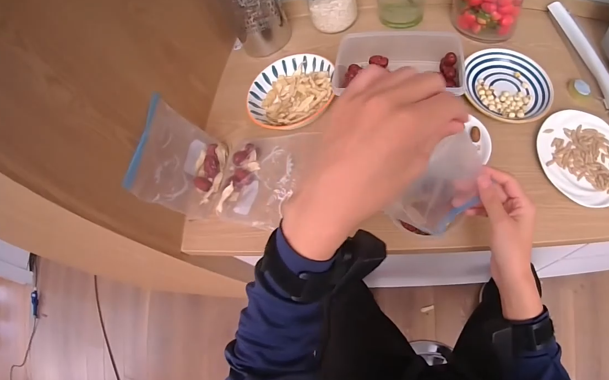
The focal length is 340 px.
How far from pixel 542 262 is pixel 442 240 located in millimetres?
500

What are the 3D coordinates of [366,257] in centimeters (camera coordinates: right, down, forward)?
(5.1, 5.6, 27.5)

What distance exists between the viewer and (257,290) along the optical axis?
0.934 feet

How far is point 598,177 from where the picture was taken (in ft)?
1.294

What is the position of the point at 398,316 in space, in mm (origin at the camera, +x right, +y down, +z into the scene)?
(340, 479, 1171)

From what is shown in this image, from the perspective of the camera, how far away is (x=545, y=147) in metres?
0.446

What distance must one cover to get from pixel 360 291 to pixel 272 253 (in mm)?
593

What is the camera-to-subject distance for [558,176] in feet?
1.392

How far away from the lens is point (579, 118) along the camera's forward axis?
444mm

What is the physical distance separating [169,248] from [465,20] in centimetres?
72.0

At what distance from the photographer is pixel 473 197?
36.1cm

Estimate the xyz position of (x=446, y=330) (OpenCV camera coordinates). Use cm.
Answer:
(49.8, 51.8, 107.9)

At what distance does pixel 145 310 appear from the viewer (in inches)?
54.27

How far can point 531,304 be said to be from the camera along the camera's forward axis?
12.02 inches

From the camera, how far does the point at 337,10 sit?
2.057 ft

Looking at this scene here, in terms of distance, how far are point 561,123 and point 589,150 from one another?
72 millimetres
